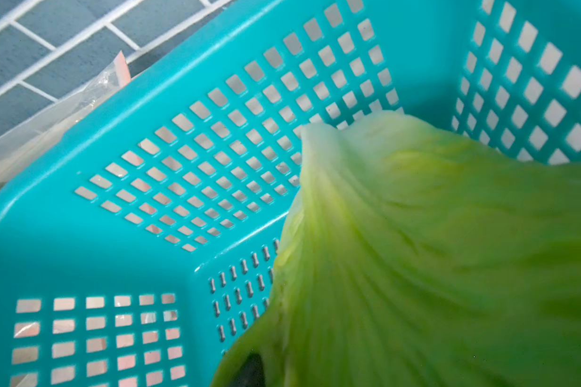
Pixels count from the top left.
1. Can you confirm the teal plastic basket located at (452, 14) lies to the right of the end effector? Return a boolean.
True
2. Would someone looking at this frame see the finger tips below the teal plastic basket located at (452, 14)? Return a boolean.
True.
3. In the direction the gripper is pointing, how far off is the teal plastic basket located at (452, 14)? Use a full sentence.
Along where the gripper points, the separation between its tips and the teal plastic basket located at (452, 14) is 88 millimetres.
